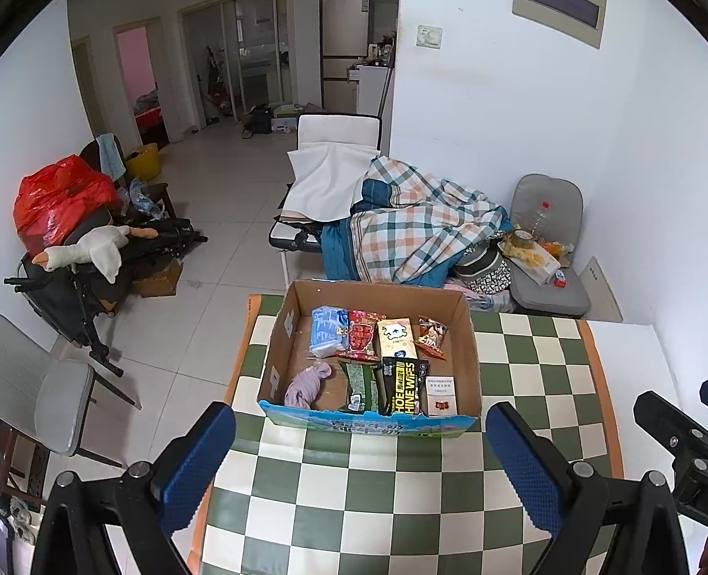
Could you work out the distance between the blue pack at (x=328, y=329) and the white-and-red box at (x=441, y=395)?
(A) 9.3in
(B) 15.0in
(A) 9.3in
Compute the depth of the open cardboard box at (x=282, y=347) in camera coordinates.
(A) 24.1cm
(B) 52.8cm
(B) 52.8cm
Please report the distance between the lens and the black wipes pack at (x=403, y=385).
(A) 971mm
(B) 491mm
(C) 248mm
(B) 491mm
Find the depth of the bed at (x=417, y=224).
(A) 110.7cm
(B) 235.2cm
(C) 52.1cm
(A) 110.7cm
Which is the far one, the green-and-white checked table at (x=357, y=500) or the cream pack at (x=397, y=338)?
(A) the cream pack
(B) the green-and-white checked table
(A) the cream pack
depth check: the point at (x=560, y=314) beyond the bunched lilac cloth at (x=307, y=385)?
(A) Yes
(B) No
(A) Yes
